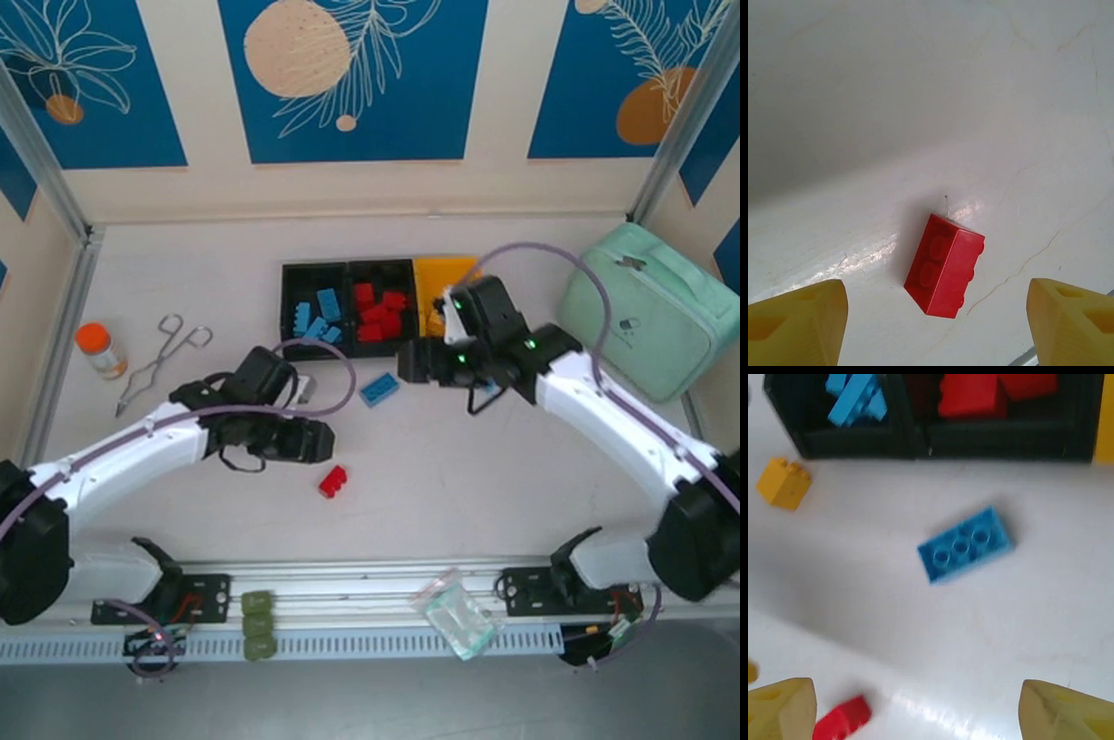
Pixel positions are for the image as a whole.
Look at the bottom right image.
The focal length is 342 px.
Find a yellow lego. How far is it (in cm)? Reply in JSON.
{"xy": [783, 482], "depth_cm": 32.3}
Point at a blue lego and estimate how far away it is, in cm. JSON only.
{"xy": [966, 543], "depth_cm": 24.2}
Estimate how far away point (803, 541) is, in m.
0.35
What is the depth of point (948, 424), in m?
0.23
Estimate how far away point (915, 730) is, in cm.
27.8
